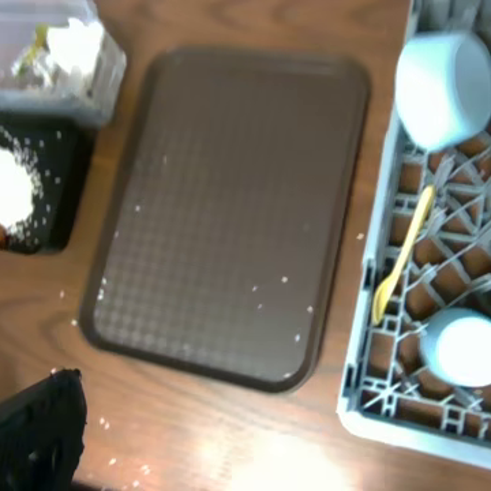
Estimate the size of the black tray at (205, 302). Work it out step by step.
Real size ≈ 40.9 cm
Edges: (189, 370), (269, 51)
Size in the image = √((269 − 189)² + (370 − 51)²) = 329 px
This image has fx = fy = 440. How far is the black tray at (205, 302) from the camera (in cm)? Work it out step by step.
Distance from the camera = focal length × real size ÷ size in the image = 440 × 40.9 ÷ 329 = 54.7 cm
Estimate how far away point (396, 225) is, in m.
0.500
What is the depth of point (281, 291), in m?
0.510
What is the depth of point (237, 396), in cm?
49.9
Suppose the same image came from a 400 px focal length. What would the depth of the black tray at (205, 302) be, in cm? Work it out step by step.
Distance from the camera = focal length × real size ÷ size in the image = 400 × 40.9 ÷ 329 = 49.7 cm
